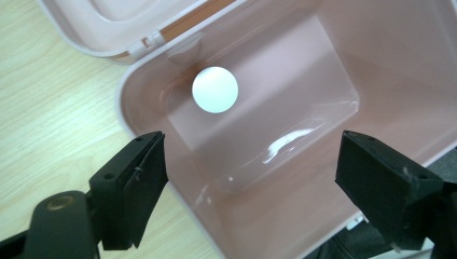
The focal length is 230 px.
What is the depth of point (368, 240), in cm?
38.4
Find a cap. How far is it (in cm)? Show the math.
Location: (215, 90)
Opposite edges: (192, 90), (238, 90)
Size in the image = 238 − 192 = 46 px
Actual size ≈ 4.0 cm
Distance = focal length × actual size ÷ size in the image = 230 × 4.0 ÷ 46 = 20.0 cm
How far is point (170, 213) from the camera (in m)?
0.27
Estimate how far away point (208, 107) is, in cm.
20.4
